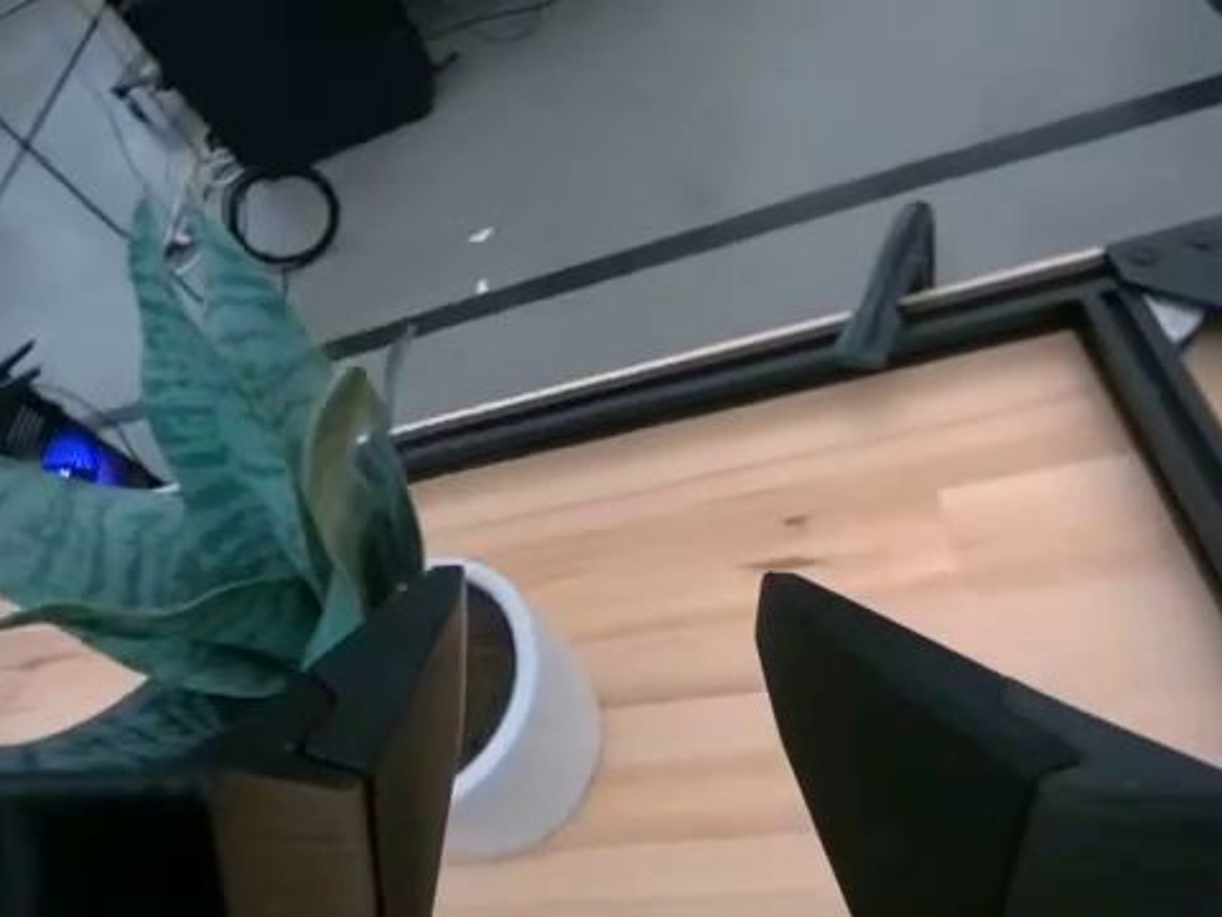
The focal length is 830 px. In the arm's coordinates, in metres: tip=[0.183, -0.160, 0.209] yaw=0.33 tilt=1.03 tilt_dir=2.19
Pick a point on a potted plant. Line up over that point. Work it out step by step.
Potted plant: at (546, 724)
Going straight down, the gripper lands at: (837, 869)
Offset right in the image ≈ -0.079 m
Offset up in the image ≈ 0.041 m
Image right, in the arm's axes = (cos(yaw), sin(yaw)) = (cos(0.33), sin(0.33)) = (0.946, 0.324)
Image up, in the arm's axes = (-sin(yaw), cos(yaw)) = (-0.324, 0.946)
Move = offset right · image right + offset up · image up = -0.079 · (0.946, 0.324) + 0.041 · (-0.324, 0.946) = (-0.088, 0.013) m
Target = tip + move = (0.183, -0.160) + (-0.088, 0.013) = (0.095, -0.147) m
Distance to move = √((-0.088)² + 0.013²) = 0.089 m
Lined up to begin with (within 0.02 m)? 0.089 ≥ 0.02, so no
